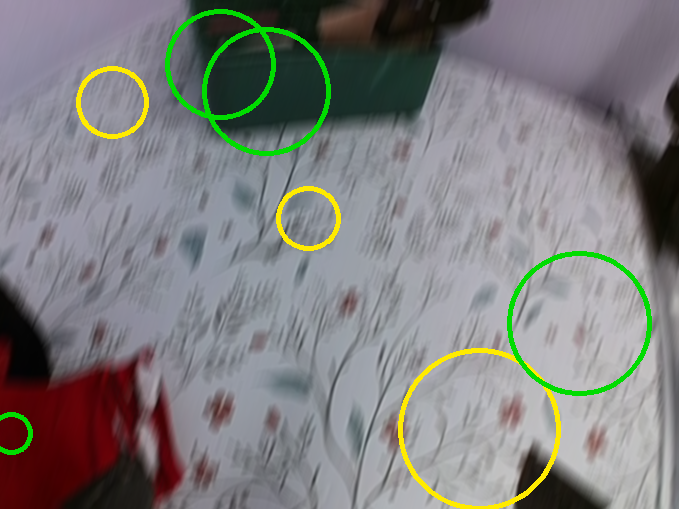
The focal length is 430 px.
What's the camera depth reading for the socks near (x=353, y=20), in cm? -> 34.7 cm.
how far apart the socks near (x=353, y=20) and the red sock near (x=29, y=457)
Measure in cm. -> 39.6 cm.
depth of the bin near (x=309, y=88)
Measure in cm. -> 35.8 cm.
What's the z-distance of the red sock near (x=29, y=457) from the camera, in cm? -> 15.9 cm.
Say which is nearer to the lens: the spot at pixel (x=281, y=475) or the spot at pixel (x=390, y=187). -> The spot at pixel (x=281, y=475).
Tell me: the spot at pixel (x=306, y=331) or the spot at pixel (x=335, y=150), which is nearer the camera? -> The spot at pixel (x=306, y=331).
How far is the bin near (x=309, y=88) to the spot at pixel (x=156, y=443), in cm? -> 30.2 cm.
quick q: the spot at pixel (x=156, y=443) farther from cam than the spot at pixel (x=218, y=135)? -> No.
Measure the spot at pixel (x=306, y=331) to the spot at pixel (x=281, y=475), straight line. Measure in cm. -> 8.7 cm.
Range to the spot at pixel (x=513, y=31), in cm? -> 53.5 cm.
